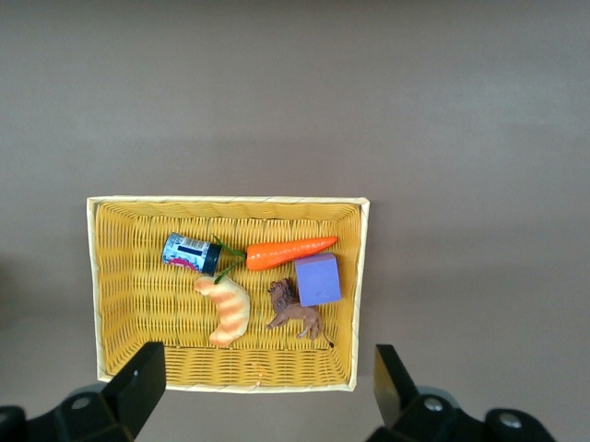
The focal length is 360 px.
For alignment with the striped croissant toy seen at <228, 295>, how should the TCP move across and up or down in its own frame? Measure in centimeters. The alignment correction needed for the striped croissant toy seen at <228, 295> in the gripper's frame is 9.0 cm to the left and 9.2 cm down.
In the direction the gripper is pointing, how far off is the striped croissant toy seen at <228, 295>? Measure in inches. The along-axis distance from the fingertips to the striped croissant toy seen at <228, 295> works out to 14.4 in.
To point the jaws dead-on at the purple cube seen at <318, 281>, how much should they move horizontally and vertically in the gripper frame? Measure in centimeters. The sideways and vertical offset from the gripper's axis to the purple cube seen at <318, 281> is 4.4 cm to the right and 6.4 cm down.
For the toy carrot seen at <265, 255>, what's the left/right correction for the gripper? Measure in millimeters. Lining my fingers up with the toy carrot seen at <265, 255> takes a sideways move of 33 mm to the left.
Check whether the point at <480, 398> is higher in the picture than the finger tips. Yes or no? No.
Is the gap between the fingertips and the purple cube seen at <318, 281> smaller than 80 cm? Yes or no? yes
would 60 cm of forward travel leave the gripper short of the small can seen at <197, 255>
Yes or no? no
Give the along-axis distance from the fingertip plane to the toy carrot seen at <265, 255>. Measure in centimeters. To be level with the toy carrot seen at <265, 255>, the gripper must still advance 36.5 cm.
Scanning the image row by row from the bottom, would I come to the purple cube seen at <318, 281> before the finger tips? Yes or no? No.
